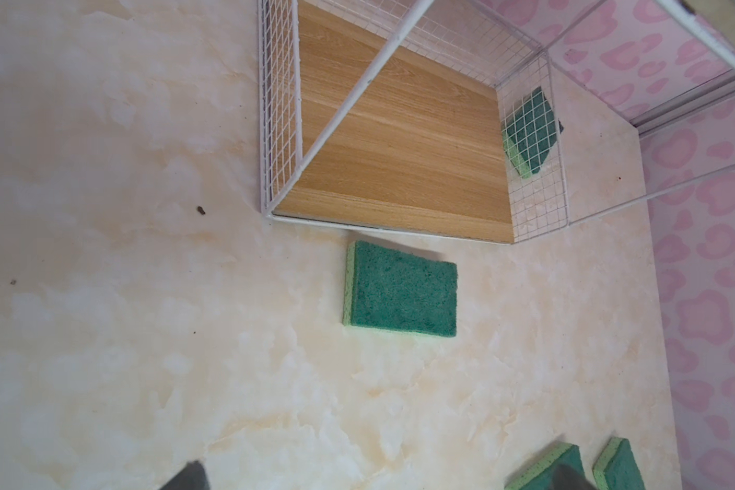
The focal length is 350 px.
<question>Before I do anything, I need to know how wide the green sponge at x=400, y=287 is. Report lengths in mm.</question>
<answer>I'd estimate 67 millimeters.</answer>
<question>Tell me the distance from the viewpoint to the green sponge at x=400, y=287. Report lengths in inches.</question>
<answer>The depth is 12.4 inches.</answer>
